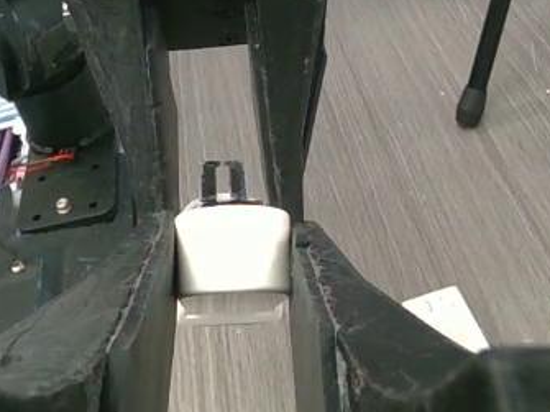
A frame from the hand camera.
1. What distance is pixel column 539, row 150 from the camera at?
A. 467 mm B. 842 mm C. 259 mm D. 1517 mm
A
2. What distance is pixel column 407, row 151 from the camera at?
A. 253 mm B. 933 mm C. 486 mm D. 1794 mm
C
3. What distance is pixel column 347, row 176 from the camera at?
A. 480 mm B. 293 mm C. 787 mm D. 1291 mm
A
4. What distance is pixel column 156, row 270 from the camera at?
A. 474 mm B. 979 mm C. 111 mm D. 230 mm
C
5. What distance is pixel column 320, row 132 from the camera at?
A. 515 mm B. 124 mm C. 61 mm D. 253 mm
A
